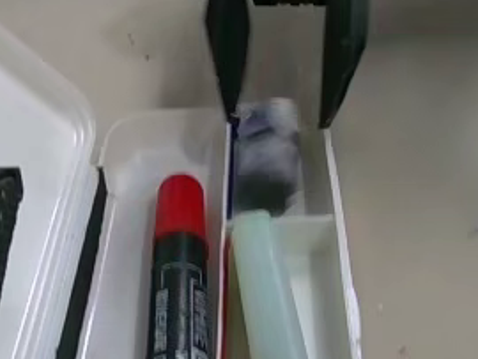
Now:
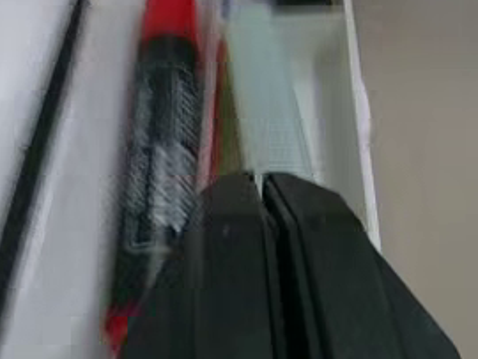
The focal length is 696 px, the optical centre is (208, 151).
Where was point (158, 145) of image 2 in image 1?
[174, 348]
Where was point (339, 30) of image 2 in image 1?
[330, 233]
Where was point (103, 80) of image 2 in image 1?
[121, 266]
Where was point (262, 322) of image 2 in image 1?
on the gripper
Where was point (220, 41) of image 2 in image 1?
[226, 239]
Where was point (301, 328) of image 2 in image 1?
on the gripper
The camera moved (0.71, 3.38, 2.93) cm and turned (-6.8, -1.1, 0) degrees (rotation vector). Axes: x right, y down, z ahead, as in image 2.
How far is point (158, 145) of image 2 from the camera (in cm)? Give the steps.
In image 1: (174, 348)
Lens distortion: small
Without the rotation = (174, 348) rotated by (6.8, 1.1, 0) degrees = (188, 261)
Shift in y = 261 − 145 = 116 px
Pixels from centre = 261 − 151 = 110 px
Depth = (focal length × move down − pixels from centre × move ahead) ÷ shift = (696 × 3.38 − 110 × 2.93) ÷ 116 = (2352.48 − 322.3) ÷ 116 = 2030.18 ÷ 116 = 17.5 cm
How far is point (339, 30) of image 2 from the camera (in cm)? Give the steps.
In image 1: (330, 233)
Lens distortion: small
Without the rotation = (330, 233) rotated by (6.8, 1.1, 0) degrees = (343, 150)
Shift in y = 150 − 30 = 120 px
Pixels from centre = 150 − 151 = -1 px
Depth = (focal length × move down − pixels from centre × move ahead) ÷ shift = (696 × 3.38 − (-1) × 2.93) ÷ 120 = (2352.48 − (-2.93)) ÷ 120 = 2355.41 ÷ 120 = 19.6 cm
